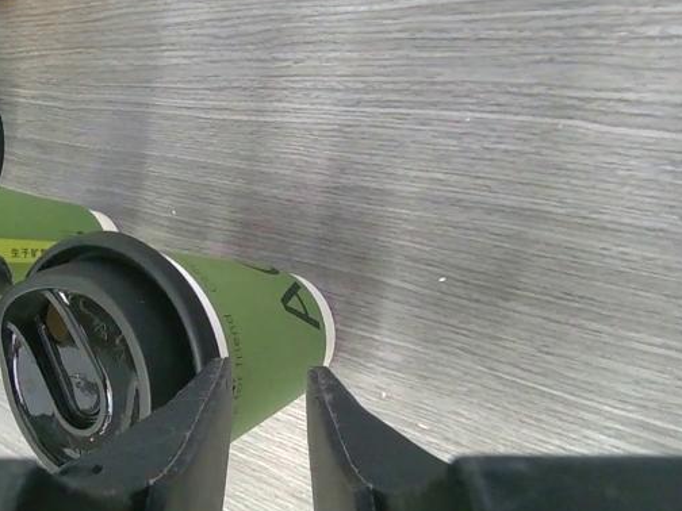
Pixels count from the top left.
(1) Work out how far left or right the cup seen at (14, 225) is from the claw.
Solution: left by 5.0 in
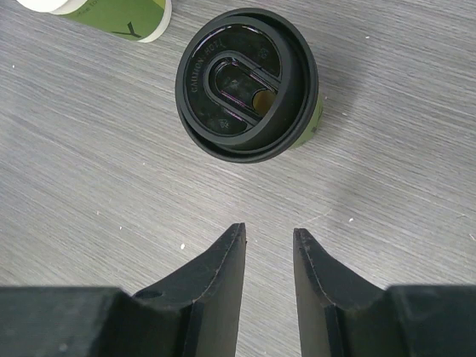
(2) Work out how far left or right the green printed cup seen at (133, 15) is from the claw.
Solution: left by 4.7 in
